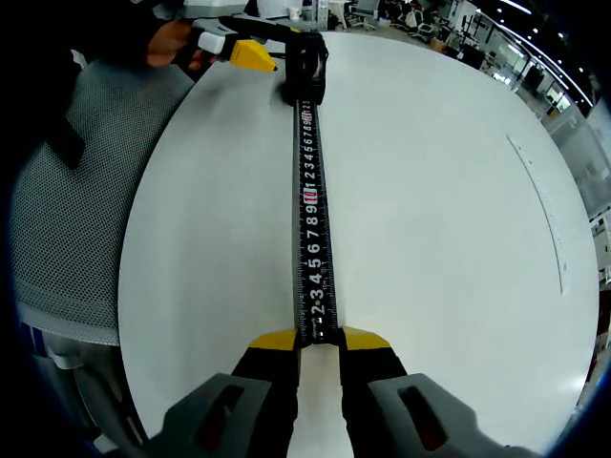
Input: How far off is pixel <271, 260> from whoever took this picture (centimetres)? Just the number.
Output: 14
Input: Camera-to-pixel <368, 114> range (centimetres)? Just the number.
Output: 20
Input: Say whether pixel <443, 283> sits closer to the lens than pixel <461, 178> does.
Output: Yes
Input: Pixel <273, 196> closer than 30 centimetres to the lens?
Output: Yes
